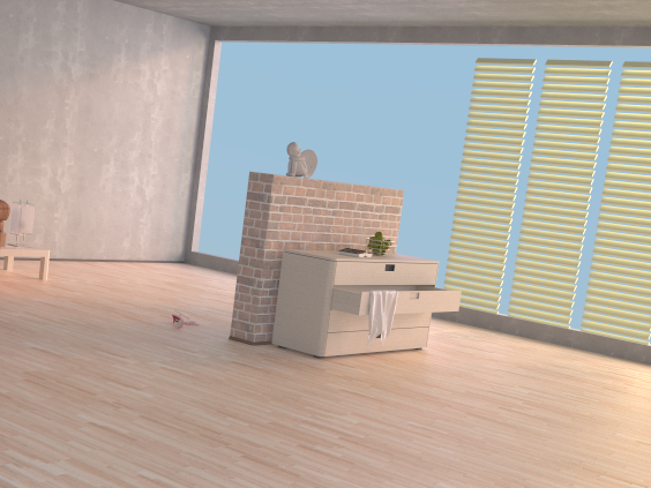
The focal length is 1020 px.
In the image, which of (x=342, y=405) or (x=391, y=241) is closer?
(x=342, y=405)

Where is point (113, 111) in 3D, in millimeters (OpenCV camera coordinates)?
(-2031, -1270, 9797)

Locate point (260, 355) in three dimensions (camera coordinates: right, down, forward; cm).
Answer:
(-38, 66, 596)

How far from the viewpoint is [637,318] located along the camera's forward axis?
7.79 meters

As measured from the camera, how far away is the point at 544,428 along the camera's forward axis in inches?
197

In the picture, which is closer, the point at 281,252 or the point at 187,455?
the point at 187,455

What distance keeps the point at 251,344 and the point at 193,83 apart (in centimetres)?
492

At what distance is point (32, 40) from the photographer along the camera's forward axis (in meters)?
8.99

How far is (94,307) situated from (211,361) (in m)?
1.70

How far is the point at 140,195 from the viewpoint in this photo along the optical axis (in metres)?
10.2

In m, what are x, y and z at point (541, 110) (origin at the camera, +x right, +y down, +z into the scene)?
(1.73, -1.07, 8.36)

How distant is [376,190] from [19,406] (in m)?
3.52

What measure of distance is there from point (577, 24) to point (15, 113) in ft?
15.7

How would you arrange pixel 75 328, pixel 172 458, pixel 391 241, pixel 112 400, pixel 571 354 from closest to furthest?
pixel 172 458
pixel 112 400
pixel 75 328
pixel 391 241
pixel 571 354

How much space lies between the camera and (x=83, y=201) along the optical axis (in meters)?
9.66

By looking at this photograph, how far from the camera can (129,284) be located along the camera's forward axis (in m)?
8.46

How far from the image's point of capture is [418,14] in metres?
8.42

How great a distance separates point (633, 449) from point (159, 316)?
3367 mm

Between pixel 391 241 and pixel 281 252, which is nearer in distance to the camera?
pixel 281 252

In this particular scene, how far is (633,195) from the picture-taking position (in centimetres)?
785

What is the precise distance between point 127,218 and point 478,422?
5941 millimetres

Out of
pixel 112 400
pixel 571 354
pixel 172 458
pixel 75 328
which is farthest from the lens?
pixel 571 354

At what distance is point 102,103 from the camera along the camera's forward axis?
31.7 ft
